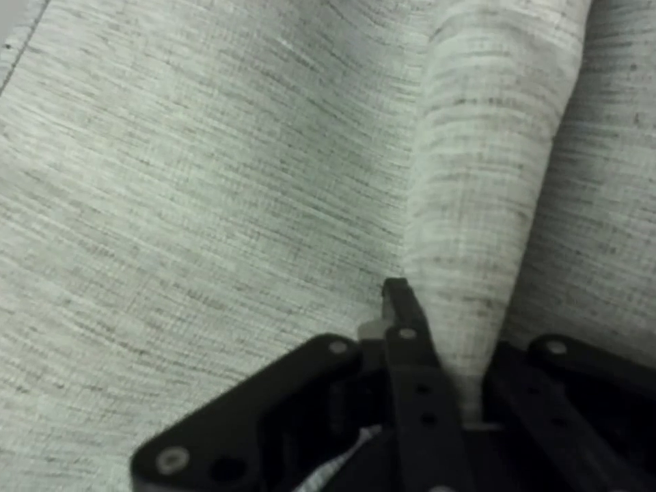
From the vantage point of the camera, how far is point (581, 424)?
0.290 feet

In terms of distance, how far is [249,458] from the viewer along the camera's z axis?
8.8 centimetres

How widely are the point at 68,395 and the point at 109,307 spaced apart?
0.034 metres

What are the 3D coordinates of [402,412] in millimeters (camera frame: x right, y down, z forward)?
(13, 30, 91)

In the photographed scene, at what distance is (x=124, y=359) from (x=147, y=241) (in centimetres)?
4.2

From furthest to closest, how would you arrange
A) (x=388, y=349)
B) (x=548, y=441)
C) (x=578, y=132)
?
1. (x=578, y=132)
2. (x=388, y=349)
3. (x=548, y=441)

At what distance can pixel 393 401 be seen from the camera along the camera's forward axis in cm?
9.5

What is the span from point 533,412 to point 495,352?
2.9cm

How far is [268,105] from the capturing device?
184 mm

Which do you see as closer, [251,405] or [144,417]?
[251,405]

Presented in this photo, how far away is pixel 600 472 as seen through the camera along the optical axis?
0.075m

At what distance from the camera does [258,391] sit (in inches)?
4.10

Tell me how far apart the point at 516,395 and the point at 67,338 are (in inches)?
5.94

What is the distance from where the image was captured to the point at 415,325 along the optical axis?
131mm

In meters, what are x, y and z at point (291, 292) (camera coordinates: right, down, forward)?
(-0.013, 0.017, 0.179)

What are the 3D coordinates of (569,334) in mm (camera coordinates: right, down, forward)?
(68, 25, 144)

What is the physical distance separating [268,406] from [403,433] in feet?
0.092

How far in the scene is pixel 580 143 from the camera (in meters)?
0.152

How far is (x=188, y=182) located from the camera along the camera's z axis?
18.2cm

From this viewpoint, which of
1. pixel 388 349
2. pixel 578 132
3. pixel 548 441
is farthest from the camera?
pixel 578 132

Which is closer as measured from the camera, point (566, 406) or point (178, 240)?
point (566, 406)

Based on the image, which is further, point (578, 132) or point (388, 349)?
point (578, 132)

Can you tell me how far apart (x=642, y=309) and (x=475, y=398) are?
0.213 ft
